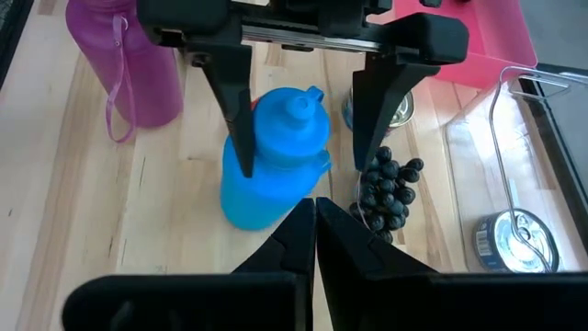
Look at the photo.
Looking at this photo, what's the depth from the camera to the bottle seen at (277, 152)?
The bottle seen at (277, 152) sits about 0.168 meters away.
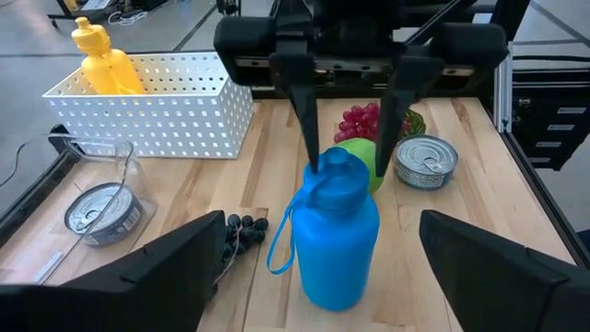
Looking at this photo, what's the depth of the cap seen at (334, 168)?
The cap seen at (334, 168) sits about 0.204 meters away.
